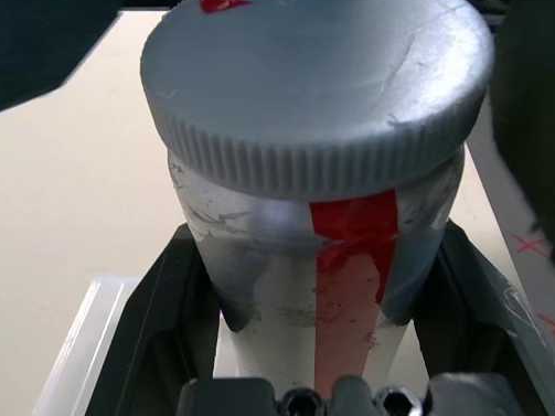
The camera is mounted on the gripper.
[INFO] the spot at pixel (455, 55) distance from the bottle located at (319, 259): 36 mm
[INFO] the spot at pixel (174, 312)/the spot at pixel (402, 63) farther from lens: the spot at pixel (174, 312)
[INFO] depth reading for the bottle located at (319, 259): 69 mm
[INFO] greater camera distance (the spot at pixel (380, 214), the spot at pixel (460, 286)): the spot at pixel (460, 286)
